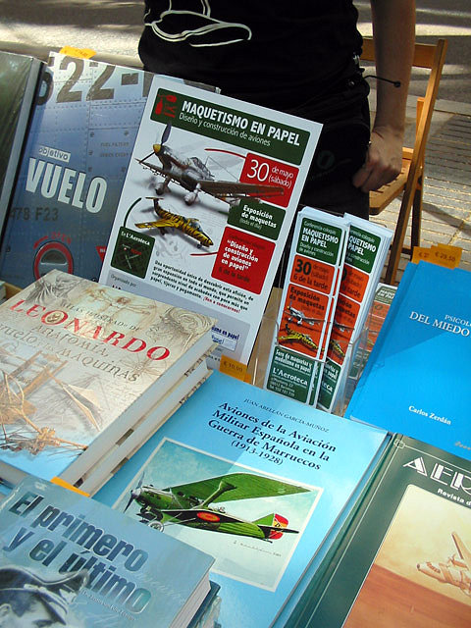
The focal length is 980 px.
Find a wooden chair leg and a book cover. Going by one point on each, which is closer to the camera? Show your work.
Wooden chair leg: pixel (398, 239), depth ≈ 158.2 cm
Book cover: pixel (247, 488), depth ≈ 67.6 cm
Compare the depths: 67.6 < 158.2
Closer: book cover
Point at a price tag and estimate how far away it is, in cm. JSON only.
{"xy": [68, 486], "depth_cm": 62.7}
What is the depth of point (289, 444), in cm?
71.1
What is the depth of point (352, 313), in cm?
73.7
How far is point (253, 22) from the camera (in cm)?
83.1
